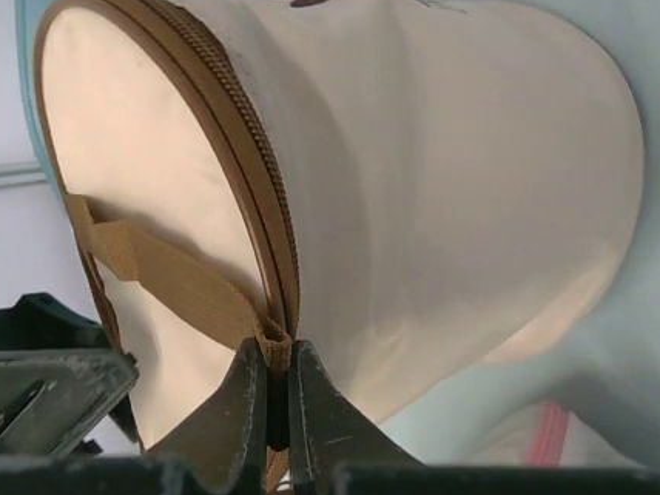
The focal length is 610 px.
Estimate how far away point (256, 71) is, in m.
0.142
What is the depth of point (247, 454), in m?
0.081
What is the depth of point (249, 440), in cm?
8.7
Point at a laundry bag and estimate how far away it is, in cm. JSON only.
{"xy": [390, 179], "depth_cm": 16.3}
